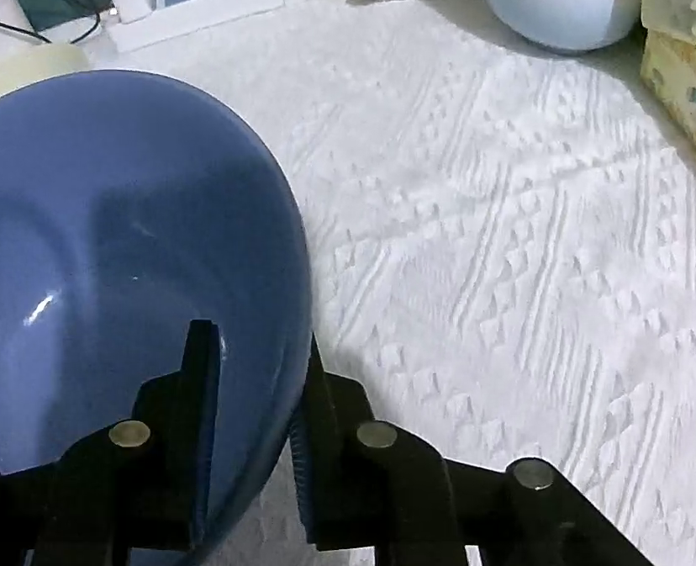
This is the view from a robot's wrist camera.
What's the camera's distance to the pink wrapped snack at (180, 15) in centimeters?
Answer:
The camera can't see the pink wrapped snack from here.
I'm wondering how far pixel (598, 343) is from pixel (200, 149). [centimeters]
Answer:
16.4 cm
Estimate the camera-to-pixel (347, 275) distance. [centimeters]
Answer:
22.1 cm
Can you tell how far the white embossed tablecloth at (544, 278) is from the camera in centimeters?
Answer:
20.9 cm
